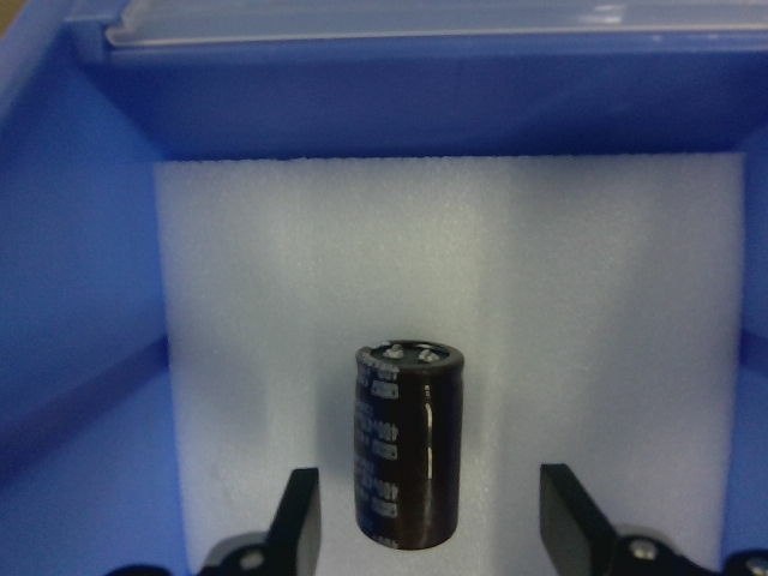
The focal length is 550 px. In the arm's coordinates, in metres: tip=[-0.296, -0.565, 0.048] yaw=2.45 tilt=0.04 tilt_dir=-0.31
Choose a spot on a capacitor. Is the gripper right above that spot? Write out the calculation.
Capacitor: pixel (409, 393)
Going straight down, the gripper lands at: (428, 492)
Gap right in the image ≈ -0.005 m
Gap up in the image ≈ 0.031 m
Image right, in the arm's axes = (cos(yaw), sin(yaw)) = (cos(2.45), sin(2.45)) = (-0.770, 0.638)
Image up, in the arm's axes = (-sin(yaw), cos(yaw)) = (-0.638, -0.770)
Move = gap right · image right + gap up · image up = -0.005 · (-0.770, 0.638) + 0.031 · (-0.638, -0.770) = (-0.016, -0.027) m
Goal = tip + move = (-0.296, -0.565) + (-0.016, -0.027) = (-0.312, -0.592) m
Length of the move = √((-0.016)² + (-0.027)²) = 0.031 m
Lined up (within 0.02 m)? 0.031 ≥ 0.02, so no
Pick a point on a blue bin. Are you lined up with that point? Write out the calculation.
Blue bin: pixel (91, 113)
Going straight down, the gripper lands at: (428, 492)
Gap right in the image ≈ -0.088 m
Gap up in the image ≈ 0.108 m
Image right, in the arm's axes = (cos(yaw), sin(yaw)) = (cos(2.45), sin(2.45)) = (-0.770, 0.638)
Image up, in the arm's axes = (-sin(yaw), cos(yaw)) = (-0.638, -0.770)
Move = gap right · image right + gap up · image up = -0.088 · (-0.770, 0.638) + 0.108 · (-0.638, -0.770) = (-0.001, -0.139) m
Goal = tip + move = (-0.296, -0.565) + (-0.001, -0.139) = (-0.297, -0.704) m
Length of the move = √((-0.001)² + (-0.139)²) = 0.139 m
Lined up (within 0.02 m)? 0.139 ≥ 0.02, so no
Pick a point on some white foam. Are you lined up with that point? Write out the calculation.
White foam: pixel (580, 276)
Going straight down, the gripper lands at: (428, 492)
Gap right in the image ≈ 0.051 m
Gap up in the image ≈ 0.059 m
Image right, in the arm's axes = (cos(yaw), sin(yaw)) = (cos(2.45), sin(2.45)) = (-0.770, 0.638)
Image up, in the arm's axes = (-sin(yaw), cos(yaw)) = (-0.638, -0.770)
Move = gap right · image right + gap up · image up = 0.051 · (-0.770, 0.638) + 0.059 · (-0.638, -0.770) = (-0.077, -0.013) m
Goal = tip + move = (-0.296, -0.565) + (-0.077, -0.013) = (-0.373, -0.578) m
Length of the move = √((-0.077)² + (-0.013)²) = 0.078 m
Lined up (within 0.02 m)? 0.078 ≥ 0.02, so no
